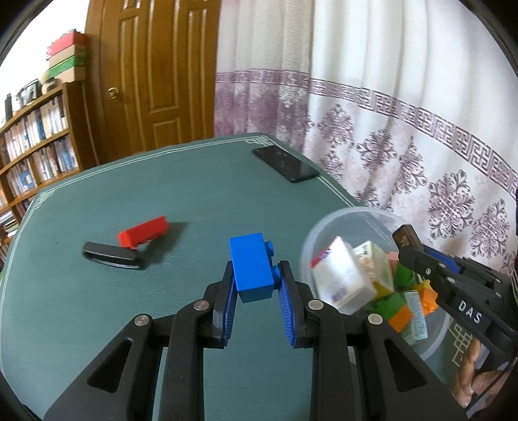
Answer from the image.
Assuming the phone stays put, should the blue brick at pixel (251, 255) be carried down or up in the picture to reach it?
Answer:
Up
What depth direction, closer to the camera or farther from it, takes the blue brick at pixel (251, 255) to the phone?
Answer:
Farther
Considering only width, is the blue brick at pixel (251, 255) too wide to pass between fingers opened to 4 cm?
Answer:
No
